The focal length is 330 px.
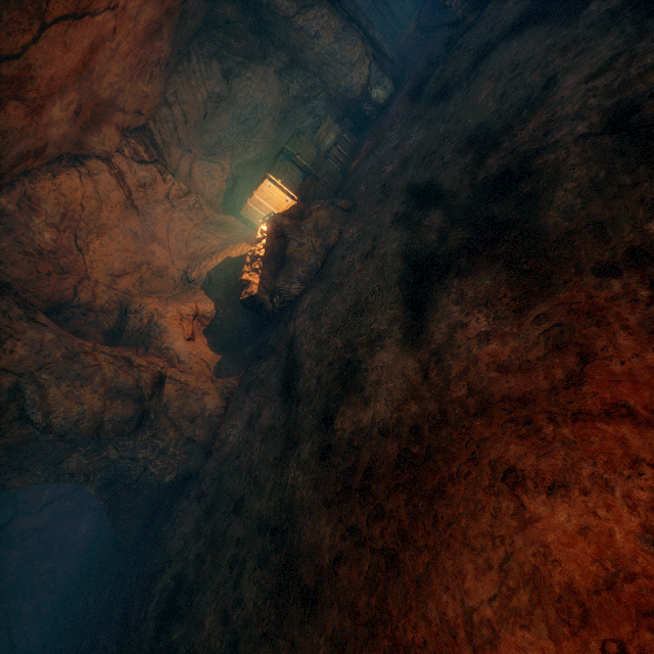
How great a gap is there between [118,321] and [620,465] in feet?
27.1

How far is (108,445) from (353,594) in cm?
639

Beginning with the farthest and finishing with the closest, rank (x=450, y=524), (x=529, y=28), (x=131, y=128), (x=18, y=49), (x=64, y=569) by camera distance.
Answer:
(x=64, y=569), (x=131, y=128), (x=529, y=28), (x=18, y=49), (x=450, y=524)

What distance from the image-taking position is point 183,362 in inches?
286

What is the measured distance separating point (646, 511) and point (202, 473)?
6.06 metres

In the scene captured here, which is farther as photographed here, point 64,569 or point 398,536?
point 64,569

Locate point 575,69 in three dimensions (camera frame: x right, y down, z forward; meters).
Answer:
(2.78, -2.87, 3.65)

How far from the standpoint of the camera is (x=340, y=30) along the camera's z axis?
9.48 metres

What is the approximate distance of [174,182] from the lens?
30.1 ft

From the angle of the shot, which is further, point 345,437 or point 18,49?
point 18,49

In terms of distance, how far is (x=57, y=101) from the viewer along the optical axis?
5.39 metres

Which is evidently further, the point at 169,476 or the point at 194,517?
the point at 169,476

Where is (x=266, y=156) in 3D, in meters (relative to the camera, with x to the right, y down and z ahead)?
(-2.02, -5.64, 10.84)

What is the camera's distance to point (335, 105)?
11.2 meters

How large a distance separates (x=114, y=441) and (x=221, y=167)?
27.5 ft

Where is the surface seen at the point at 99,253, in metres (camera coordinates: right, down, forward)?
(-5.21, -1.67, 7.50)

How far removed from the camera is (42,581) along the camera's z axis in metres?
9.23

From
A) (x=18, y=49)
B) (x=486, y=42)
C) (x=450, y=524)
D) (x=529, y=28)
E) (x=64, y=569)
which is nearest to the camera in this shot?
(x=450, y=524)

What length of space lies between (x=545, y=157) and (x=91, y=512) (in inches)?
597

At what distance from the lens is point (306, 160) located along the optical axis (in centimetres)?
890

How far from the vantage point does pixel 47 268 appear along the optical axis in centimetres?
624

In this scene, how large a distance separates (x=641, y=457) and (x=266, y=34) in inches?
502

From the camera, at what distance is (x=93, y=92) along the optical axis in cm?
615
